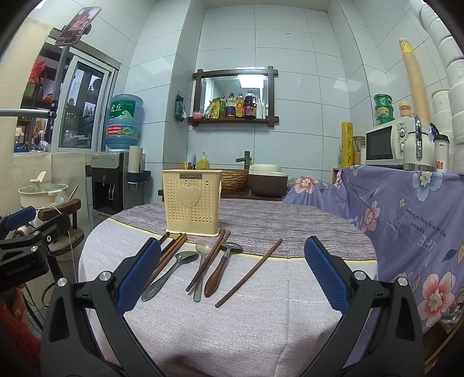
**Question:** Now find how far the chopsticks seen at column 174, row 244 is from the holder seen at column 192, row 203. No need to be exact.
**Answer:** 10 cm

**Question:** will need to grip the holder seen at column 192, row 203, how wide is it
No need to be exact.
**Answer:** 13 cm

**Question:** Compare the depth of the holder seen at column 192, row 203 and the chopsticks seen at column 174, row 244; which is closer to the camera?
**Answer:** The chopsticks

